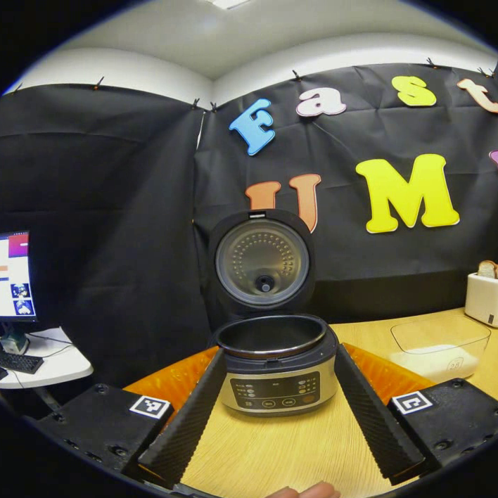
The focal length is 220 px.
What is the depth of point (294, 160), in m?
0.794
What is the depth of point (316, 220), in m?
0.756
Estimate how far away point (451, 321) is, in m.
0.529
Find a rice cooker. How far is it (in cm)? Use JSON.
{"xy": [288, 352], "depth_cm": 26.6}
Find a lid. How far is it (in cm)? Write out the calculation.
Location: (259, 245)
Edge pixels: (213, 265), (311, 256)
Apparent size = √((311 − 213)² + (265 − 256)²) = 98 px
Real size ≈ 18.9 cm
Depth = focal length × real size / apparent size = 220 × 18.9 / 98 = 42.4 cm
